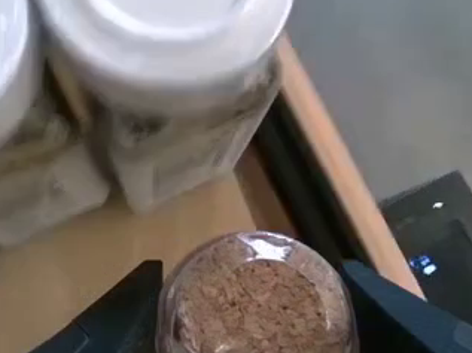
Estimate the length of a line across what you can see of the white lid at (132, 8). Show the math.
Physical size ≈ 4.3 cm
Edges: (40, 8), (289, 8)
Apparent size = 289 - 40 = 249 px
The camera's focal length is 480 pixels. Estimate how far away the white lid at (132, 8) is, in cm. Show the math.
Depth = focal length × physical size / apparent size = 480 × 4.3 / 249 = 8.3 cm
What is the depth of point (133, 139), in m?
0.108
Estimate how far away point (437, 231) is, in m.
0.502
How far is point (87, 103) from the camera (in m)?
0.102
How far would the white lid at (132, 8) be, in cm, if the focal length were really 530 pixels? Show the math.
Depth = focal length × physical size / apparent size = 530 × 4.3 / 249 = 9.2 cm
